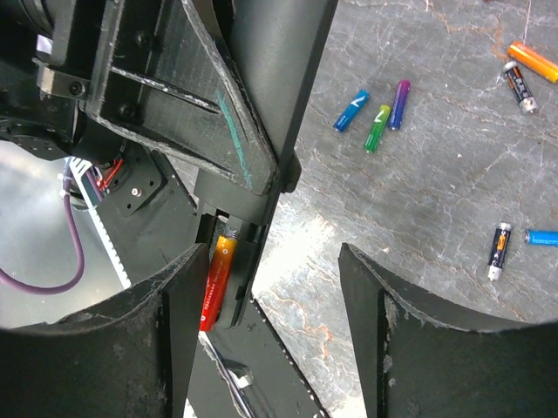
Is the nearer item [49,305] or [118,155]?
[118,155]

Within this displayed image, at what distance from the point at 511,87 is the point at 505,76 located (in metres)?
0.013

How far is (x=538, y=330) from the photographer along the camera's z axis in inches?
1.61

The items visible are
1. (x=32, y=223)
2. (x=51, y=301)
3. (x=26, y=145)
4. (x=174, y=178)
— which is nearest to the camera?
(x=26, y=145)

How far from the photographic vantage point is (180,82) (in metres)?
0.138

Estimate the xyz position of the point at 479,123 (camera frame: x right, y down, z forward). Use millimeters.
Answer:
(163, -70, 272)

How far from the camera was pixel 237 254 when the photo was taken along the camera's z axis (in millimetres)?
147

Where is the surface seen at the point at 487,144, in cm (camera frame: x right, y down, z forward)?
(16.7, -5.1, 26.7)

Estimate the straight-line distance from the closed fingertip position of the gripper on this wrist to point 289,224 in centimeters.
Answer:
17.5

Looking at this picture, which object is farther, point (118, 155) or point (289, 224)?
point (118, 155)

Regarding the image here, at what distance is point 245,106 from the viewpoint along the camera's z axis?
126 mm

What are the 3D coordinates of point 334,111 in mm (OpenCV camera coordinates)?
(54, -93, 324)

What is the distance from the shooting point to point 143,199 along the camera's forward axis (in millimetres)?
390

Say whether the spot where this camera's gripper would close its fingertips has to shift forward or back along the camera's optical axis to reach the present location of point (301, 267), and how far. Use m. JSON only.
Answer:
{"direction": "forward", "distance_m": 0.163}

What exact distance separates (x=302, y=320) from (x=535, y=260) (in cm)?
18.6

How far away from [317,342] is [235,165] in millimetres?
218

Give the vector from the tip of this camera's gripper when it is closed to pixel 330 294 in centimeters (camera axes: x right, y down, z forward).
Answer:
(4.8, 5.7, 14.9)

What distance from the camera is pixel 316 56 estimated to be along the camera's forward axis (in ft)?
0.408

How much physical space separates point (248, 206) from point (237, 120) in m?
0.035

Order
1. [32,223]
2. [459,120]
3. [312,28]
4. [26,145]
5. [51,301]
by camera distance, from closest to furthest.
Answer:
[312,28] → [459,120] → [26,145] → [51,301] → [32,223]

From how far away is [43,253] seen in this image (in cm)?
45.9

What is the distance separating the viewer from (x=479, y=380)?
0.053m

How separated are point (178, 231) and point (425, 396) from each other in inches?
13.14

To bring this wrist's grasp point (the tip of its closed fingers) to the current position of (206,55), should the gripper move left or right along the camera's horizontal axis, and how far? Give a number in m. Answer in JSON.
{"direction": "left", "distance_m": 0.025}

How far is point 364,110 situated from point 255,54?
208mm

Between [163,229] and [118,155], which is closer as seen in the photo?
[163,229]

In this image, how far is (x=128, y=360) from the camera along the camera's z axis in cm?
6.8
